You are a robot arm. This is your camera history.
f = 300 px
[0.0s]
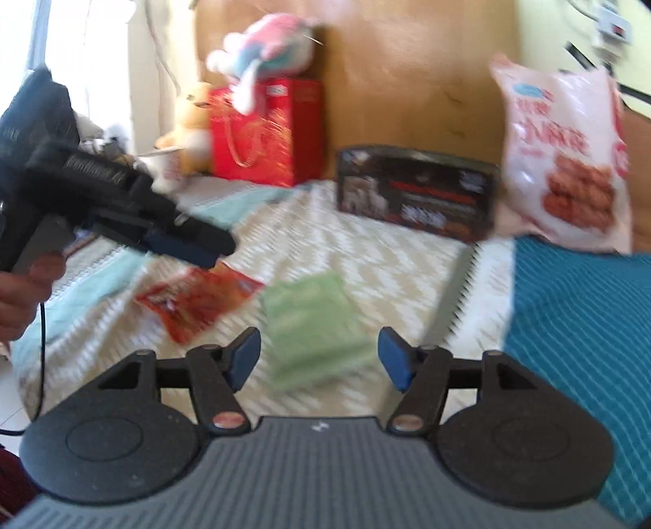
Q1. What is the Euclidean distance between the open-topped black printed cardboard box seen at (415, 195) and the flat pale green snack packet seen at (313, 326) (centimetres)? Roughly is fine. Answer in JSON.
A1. {"answer_cm": 21}

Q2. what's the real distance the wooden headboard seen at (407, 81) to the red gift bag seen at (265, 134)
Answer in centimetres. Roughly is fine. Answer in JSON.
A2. {"answer_cm": 26}

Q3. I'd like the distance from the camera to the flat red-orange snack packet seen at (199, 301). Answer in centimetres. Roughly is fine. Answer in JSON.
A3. {"answer_cm": 22}

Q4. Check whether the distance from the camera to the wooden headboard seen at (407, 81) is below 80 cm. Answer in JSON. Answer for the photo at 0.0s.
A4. {"answer": true}

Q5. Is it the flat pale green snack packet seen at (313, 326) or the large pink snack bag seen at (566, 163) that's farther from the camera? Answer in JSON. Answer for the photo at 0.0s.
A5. {"answer": "large pink snack bag"}

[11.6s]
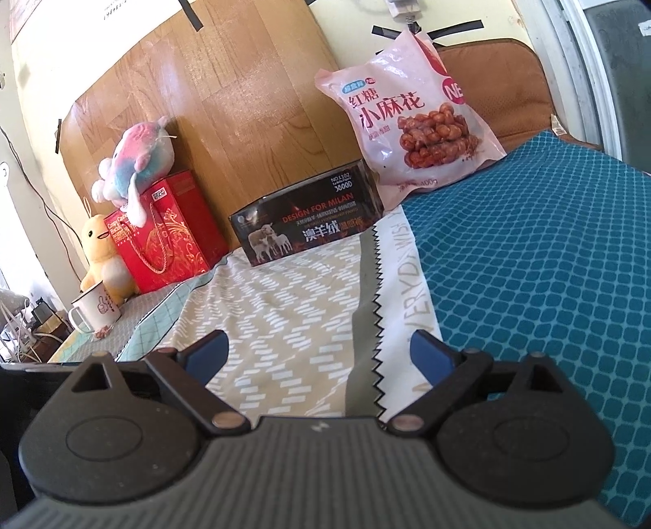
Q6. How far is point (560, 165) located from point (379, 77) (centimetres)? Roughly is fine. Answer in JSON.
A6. {"answer_cm": 29}

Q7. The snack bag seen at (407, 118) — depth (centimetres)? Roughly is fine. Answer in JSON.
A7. {"answer_cm": 37}

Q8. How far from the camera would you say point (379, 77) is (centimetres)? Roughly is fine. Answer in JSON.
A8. {"answer_cm": 39}

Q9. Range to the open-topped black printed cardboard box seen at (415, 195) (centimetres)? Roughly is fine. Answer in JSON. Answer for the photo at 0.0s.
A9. {"answer_cm": 33}

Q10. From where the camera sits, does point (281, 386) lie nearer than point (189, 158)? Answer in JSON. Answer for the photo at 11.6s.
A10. {"answer": true}

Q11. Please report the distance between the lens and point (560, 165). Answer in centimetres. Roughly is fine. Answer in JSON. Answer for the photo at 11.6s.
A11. {"answer_cm": 28}

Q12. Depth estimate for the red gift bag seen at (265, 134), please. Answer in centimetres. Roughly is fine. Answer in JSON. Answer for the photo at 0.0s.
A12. {"answer_cm": 50}

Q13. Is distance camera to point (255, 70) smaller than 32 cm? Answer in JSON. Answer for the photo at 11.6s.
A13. {"answer": false}

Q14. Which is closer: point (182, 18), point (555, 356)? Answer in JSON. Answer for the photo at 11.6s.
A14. {"answer": "point (555, 356)"}

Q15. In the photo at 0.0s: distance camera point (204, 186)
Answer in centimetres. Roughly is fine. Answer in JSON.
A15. {"answer_cm": 53}

